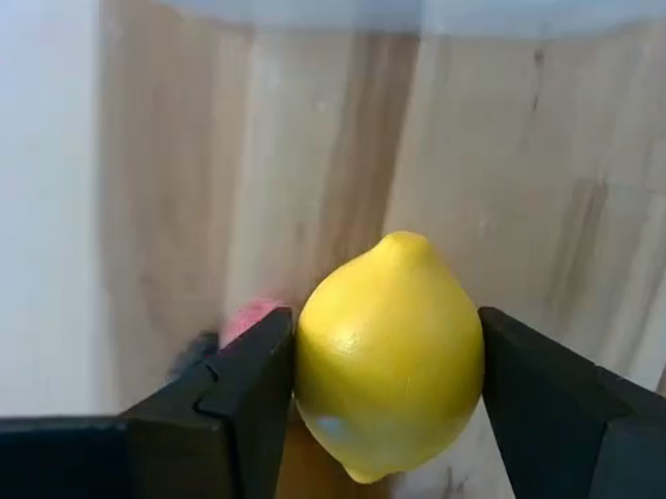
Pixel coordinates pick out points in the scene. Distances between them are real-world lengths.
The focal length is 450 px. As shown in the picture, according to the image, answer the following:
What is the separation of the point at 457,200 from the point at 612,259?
0.154ft

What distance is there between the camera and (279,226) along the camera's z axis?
0.134 m

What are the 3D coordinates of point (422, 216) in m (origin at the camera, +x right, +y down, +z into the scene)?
(0.025, -0.009, 0.127)

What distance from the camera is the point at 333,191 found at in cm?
12.9

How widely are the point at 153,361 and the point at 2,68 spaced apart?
0.324ft

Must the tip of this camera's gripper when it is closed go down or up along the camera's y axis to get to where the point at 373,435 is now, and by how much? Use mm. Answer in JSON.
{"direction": "down", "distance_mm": 17}

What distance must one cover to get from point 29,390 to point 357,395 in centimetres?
13.8

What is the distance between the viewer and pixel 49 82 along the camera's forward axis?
0.133 metres

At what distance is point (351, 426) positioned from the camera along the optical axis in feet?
0.295

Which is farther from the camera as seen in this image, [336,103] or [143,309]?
[143,309]

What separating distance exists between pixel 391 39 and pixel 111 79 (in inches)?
3.14

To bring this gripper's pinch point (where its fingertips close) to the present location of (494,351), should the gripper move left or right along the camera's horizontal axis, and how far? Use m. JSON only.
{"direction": "right", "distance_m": 0.019}

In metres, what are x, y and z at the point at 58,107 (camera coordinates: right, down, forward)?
(-0.080, -0.042, 0.135)

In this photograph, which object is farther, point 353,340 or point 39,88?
point 39,88

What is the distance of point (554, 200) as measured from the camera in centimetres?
12.0

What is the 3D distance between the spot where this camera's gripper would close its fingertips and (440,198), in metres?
0.041

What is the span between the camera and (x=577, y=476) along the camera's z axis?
6.5cm

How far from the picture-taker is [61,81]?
0.133 meters

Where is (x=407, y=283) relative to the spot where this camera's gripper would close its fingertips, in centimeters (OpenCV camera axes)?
(0.0, -1.3, -1.8)

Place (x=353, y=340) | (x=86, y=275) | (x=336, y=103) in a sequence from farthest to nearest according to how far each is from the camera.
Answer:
(x=86, y=275) > (x=336, y=103) > (x=353, y=340)

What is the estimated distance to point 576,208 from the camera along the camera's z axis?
0.394 ft

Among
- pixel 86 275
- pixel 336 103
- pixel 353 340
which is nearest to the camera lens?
pixel 353 340

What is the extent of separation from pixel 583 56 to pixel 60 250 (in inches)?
6.41

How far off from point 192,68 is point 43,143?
53 mm

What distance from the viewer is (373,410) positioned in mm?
87

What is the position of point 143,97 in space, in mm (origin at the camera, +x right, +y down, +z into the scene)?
(-54, -43, 130)
